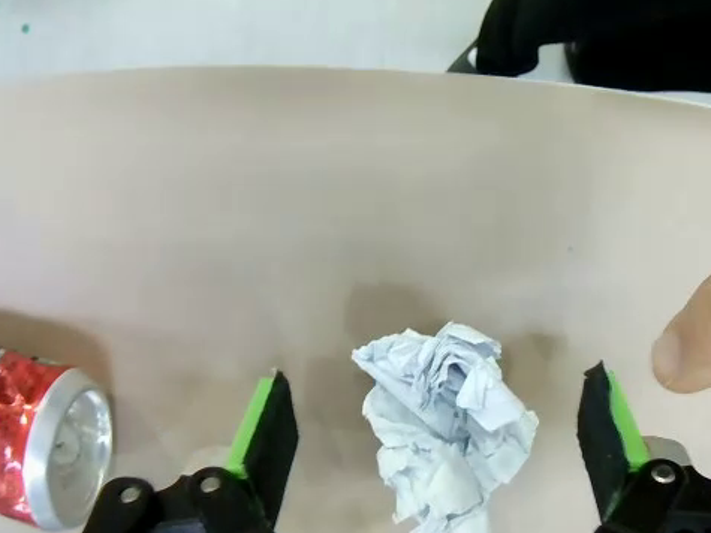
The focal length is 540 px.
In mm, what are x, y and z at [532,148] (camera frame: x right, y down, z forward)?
(51, -34, 151)

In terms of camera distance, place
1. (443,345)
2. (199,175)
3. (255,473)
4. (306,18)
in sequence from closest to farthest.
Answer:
(255,473)
(443,345)
(199,175)
(306,18)

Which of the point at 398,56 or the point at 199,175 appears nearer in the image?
the point at 199,175

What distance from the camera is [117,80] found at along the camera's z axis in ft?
0.498

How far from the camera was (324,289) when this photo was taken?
158 millimetres

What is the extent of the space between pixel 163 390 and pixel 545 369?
0.120 m

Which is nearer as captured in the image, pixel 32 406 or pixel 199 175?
pixel 32 406

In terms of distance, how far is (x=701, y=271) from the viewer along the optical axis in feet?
0.506

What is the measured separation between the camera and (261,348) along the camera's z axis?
161mm

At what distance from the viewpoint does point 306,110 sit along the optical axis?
151 mm

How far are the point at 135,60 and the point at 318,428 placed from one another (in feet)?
3.518

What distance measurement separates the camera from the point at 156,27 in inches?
39.58

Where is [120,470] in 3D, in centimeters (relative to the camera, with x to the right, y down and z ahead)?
(-8.3, 7.1, 16.9)

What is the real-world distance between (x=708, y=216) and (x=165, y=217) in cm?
17.3

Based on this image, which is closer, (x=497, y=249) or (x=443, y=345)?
(x=443, y=345)

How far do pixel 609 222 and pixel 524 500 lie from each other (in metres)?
0.097

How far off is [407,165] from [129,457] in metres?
0.133

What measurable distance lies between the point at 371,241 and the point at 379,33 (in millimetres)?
955

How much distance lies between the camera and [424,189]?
154 millimetres

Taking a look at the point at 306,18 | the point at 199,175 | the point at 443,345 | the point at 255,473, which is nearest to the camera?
the point at 255,473

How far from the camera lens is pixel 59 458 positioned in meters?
0.136

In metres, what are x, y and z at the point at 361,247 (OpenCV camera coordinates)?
(0.002, -0.005, 0.156)

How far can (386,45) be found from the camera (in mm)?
1002
